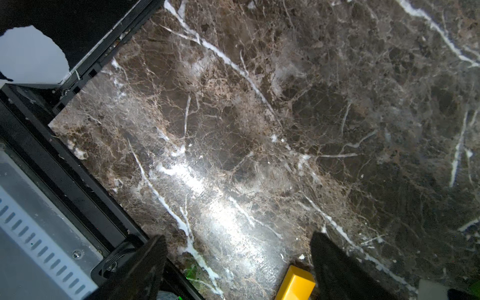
<question>Would moving the gripper 6 cm in its pointing direction leave it still before the yellow block? (yes/no)</question>
<answer>no</answer>
<question>How far do the fingertips need to slide left or right to match up with the yellow block? Answer in centimetres. Round it.</question>
<answer>right: 7 cm</answer>
